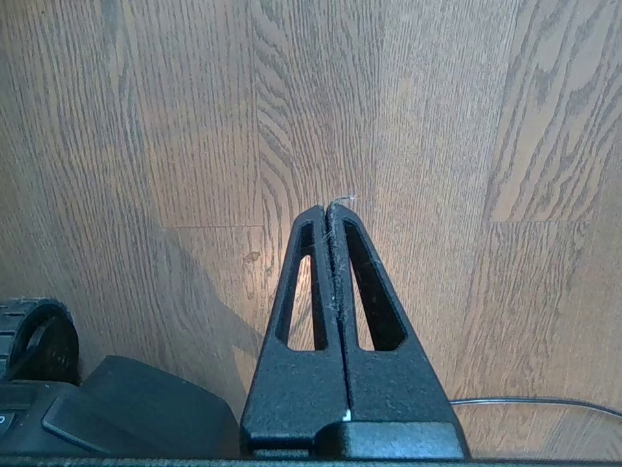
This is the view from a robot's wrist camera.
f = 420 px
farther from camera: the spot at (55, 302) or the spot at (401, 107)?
The spot at (55, 302)
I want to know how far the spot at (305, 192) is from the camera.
Around 464 mm
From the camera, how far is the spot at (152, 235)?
Around 484 mm
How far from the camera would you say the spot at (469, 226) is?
Around 480 mm
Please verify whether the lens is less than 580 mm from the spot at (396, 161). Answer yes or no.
Yes
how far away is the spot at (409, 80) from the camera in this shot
Around 419 mm
